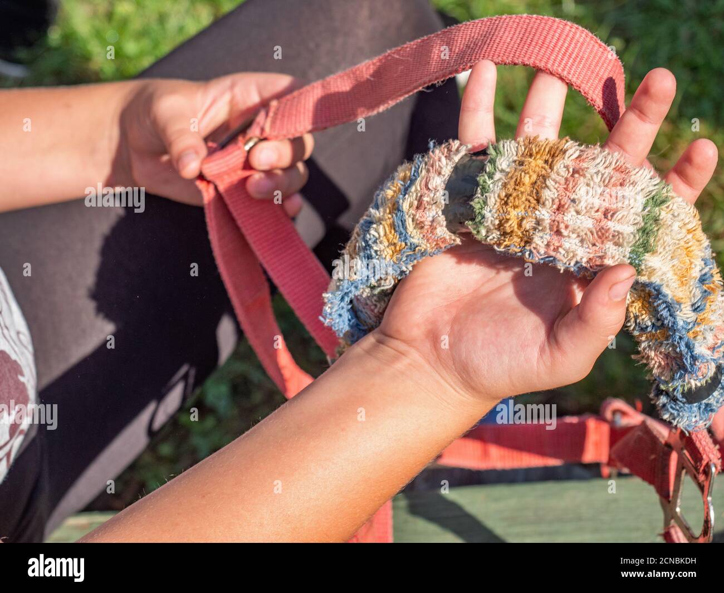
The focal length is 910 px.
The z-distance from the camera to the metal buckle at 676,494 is 0.422 m.
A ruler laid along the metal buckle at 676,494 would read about 0.052 m.
